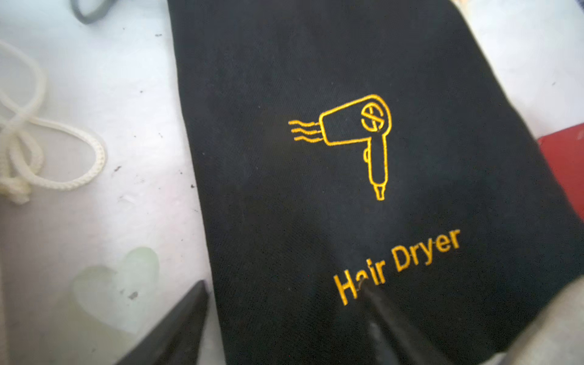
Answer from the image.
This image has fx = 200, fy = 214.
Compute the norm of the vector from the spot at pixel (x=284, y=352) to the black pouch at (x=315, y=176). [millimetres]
84
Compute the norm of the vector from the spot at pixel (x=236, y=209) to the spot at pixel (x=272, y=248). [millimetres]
28
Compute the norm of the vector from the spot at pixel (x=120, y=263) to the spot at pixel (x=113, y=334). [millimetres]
28
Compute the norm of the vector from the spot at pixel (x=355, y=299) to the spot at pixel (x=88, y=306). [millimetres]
127
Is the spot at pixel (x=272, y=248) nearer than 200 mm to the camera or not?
Yep.
